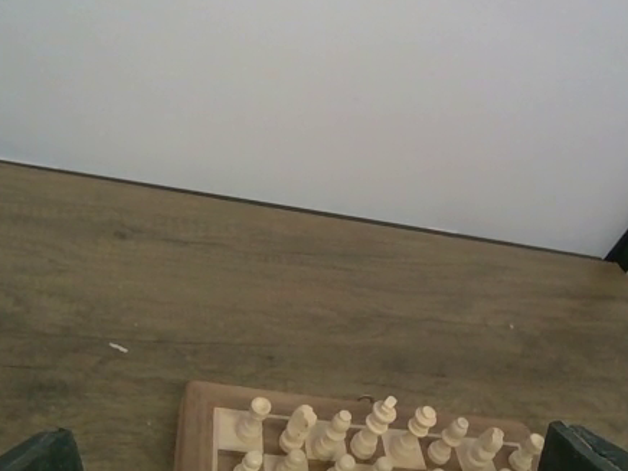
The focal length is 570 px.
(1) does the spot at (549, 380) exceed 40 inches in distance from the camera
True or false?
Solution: false
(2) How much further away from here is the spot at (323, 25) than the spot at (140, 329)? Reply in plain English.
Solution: The spot at (323, 25) sits deeper in the scene than the spot at (140, 329), by 5.6 inches.
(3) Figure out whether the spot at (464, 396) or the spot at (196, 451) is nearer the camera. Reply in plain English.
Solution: Of the spot at (464, 396) and the spot at (196, 451), the one nearer the lens is the spot at (196, 451).
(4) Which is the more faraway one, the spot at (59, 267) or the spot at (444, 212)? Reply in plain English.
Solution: Measured from the camera, the farther of the spot at (59, 267) and the spot at (444, 212) is the spot at (444, 212).
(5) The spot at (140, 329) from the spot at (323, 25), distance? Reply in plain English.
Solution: The actual distance between the spot at (140, 329) and the spot at (323, 25) is close to 14.2 inches.
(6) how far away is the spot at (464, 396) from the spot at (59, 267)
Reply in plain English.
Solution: The distance separating the spot at (59, 267) and the spot at (464, 396) is roughly 14.9 inches.
